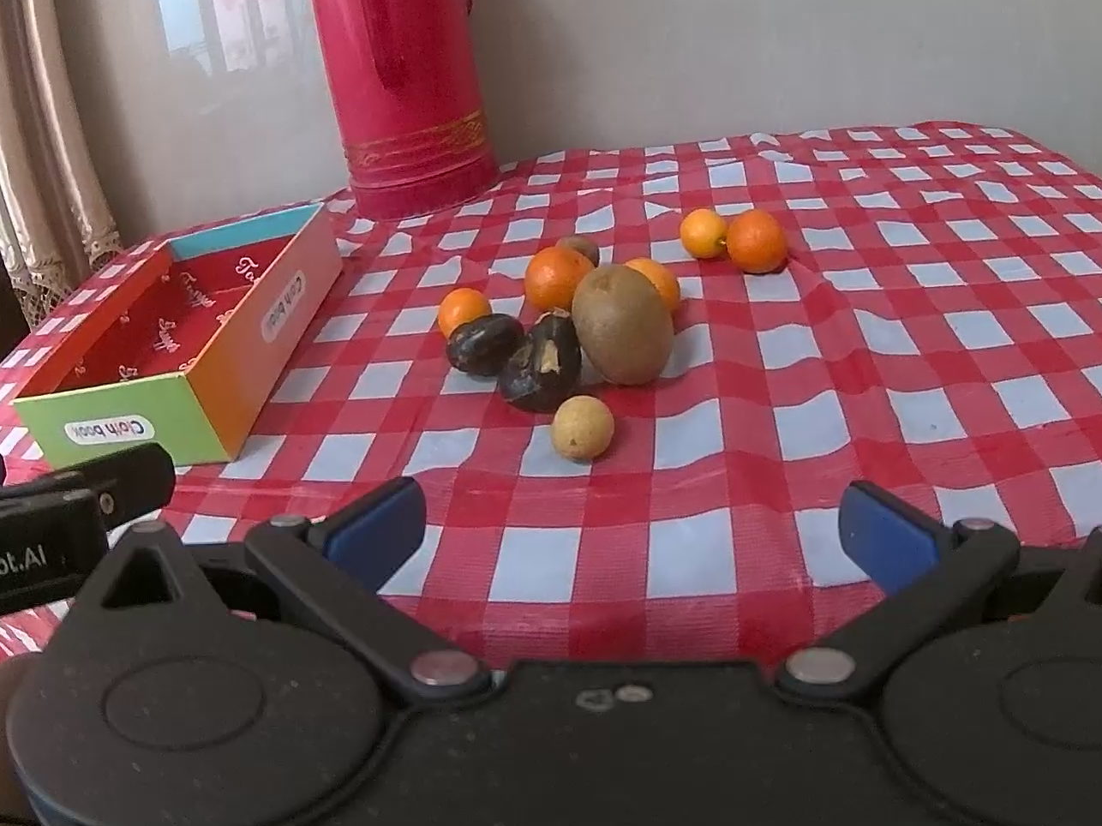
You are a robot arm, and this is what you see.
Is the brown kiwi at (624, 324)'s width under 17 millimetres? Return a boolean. false
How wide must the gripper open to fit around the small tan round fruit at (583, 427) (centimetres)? About 2.7 centimetres, judging by the image.
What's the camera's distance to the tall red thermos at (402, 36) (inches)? Roughly 18.4 inches.
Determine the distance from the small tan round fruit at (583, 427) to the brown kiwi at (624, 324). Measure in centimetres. Best guess: 5.0 centimetres.
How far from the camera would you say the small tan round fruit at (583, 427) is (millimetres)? 251 millimetres.
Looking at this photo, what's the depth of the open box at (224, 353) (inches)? The depth is 11.1 inches.
